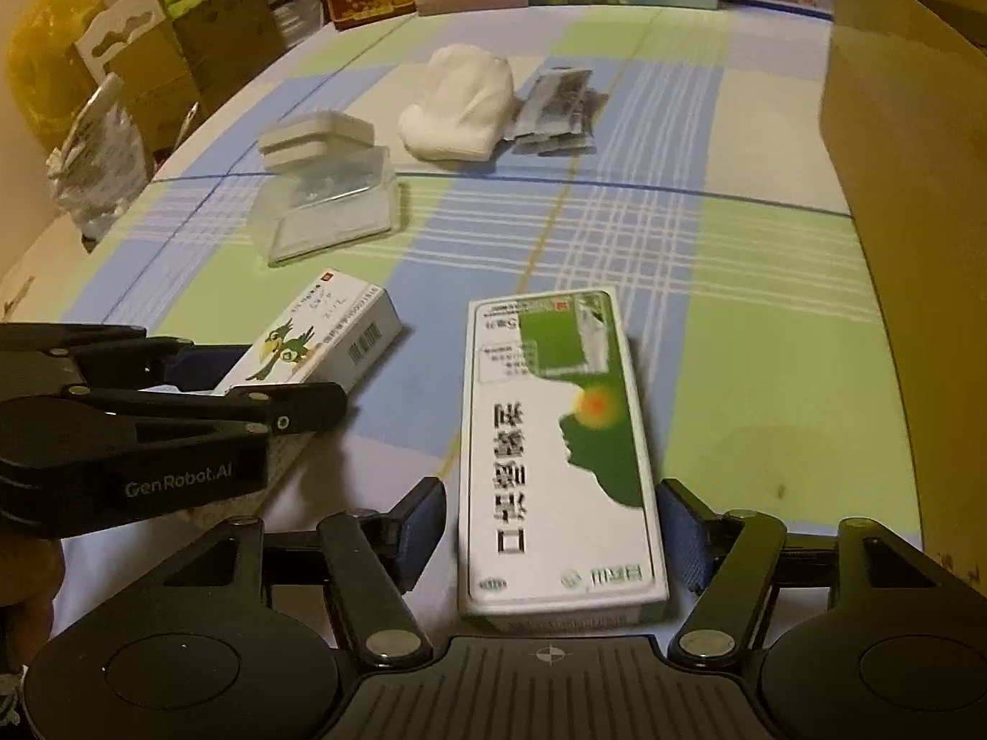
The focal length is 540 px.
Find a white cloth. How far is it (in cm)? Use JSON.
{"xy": [465, 106], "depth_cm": 29.8}
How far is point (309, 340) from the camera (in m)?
0.201
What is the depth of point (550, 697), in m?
0.049
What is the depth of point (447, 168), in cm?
31.1
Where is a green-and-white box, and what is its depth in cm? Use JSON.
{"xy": [560, 535], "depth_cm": 12.8}
